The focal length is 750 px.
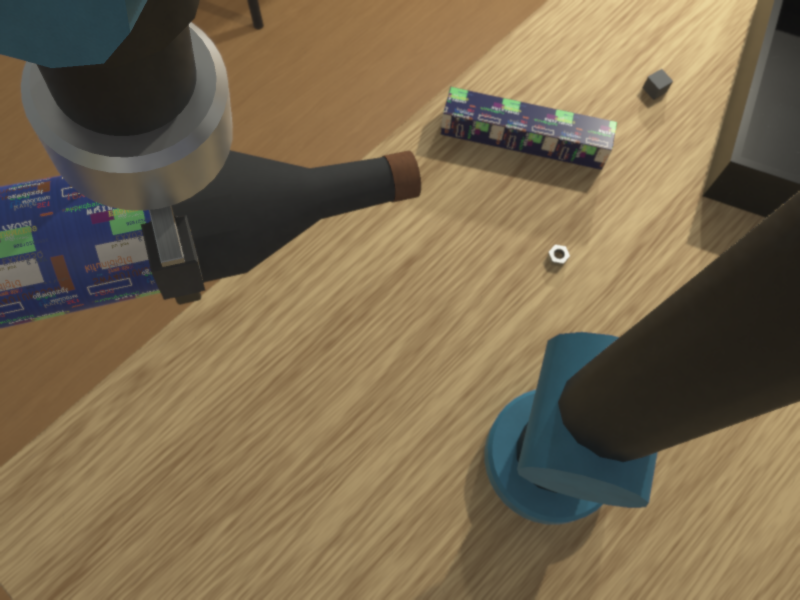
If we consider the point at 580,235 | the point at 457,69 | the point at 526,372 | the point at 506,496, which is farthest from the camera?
the point at 457,69

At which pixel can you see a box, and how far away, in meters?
(528, 128), 0.811 meters

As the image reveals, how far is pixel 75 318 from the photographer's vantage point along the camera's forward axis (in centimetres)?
170.6

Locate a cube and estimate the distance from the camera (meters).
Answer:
(657,84), 0.859 meters

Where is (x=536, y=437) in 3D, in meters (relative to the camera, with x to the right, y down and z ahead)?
(0.097, 0.098, 0.531)

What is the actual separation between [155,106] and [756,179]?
2.219 ft

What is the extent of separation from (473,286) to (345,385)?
17.1 centimetres

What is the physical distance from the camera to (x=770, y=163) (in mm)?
844

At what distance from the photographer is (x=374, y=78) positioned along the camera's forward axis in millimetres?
1950

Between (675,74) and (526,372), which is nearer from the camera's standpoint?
(526,372)

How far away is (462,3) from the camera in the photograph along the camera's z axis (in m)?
2.041

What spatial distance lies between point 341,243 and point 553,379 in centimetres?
33.7

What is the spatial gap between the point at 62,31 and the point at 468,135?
685 mm

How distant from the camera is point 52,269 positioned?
1.276 ft

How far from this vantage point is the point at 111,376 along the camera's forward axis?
0.751 m

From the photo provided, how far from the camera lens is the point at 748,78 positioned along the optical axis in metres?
0.820

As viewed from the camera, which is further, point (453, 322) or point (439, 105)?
point (439, 105)

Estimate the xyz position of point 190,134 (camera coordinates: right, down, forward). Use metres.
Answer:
(-0.084, -0.066, 0.299)

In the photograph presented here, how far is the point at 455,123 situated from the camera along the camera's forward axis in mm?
828
